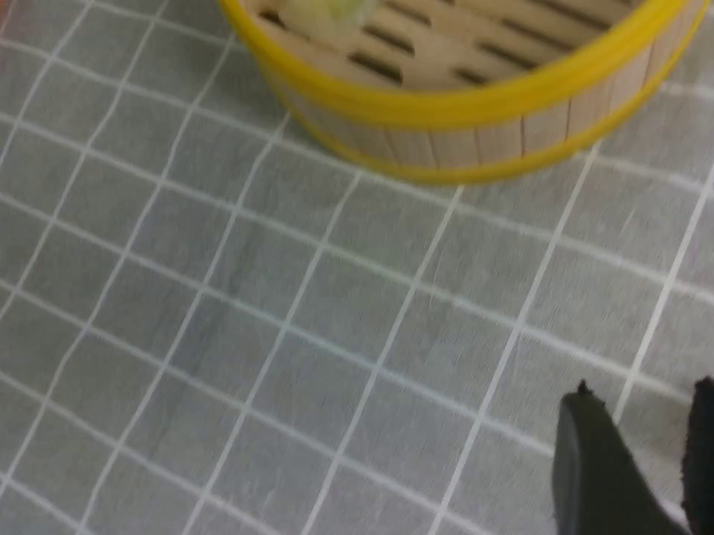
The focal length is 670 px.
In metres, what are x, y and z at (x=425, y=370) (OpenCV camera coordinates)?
(0.029, 0.044, 0.284)

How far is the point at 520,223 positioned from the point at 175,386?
6.76 inches

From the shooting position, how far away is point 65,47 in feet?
1.240

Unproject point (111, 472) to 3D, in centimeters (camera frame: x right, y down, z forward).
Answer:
(-11.1, 9.3, 30.9)

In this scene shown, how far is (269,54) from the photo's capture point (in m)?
0.269

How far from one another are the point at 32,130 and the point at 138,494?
0.201m

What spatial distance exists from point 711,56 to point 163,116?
25.8 cm

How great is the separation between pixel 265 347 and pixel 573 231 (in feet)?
0.471

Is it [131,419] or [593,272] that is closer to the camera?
[593,272]

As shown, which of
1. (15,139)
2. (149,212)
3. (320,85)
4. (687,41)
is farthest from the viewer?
(15,139)

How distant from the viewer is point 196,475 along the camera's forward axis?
29.9 cm

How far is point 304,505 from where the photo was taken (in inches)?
11.19

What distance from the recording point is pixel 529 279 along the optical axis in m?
0.282

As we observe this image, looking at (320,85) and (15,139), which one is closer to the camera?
(320,85)

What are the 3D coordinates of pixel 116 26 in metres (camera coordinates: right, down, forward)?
(-0.130, -0.130, 0.373)

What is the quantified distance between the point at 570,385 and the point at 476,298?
2.04 inches

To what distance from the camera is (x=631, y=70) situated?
0.252 m

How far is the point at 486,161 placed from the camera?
0.282 metres

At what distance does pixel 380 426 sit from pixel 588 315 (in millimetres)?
98

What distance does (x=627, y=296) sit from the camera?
0.271 meters

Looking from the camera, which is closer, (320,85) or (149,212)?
(320,85)

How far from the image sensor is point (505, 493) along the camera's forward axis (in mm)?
265

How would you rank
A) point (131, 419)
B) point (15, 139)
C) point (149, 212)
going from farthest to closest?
point (15, 139)
point (149, 212)
point (131, 419)
